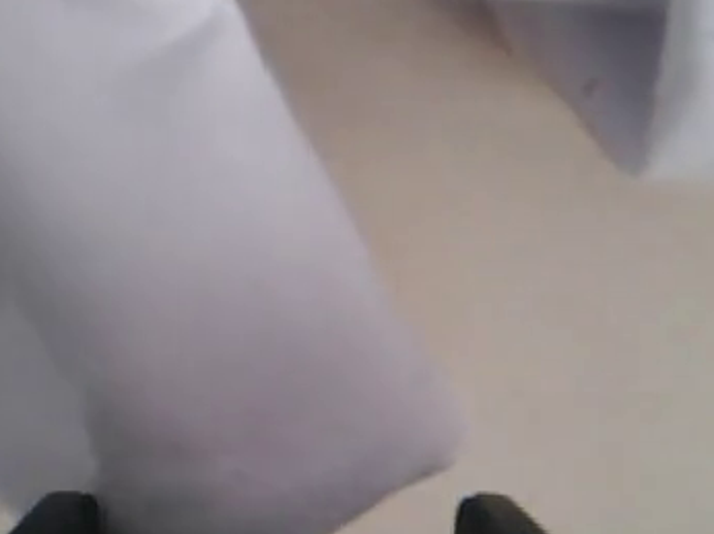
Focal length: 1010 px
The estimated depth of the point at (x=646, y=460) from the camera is 6.2 inches.
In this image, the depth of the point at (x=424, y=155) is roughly 6.4 inches.
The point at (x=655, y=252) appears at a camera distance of 6.2 inches.
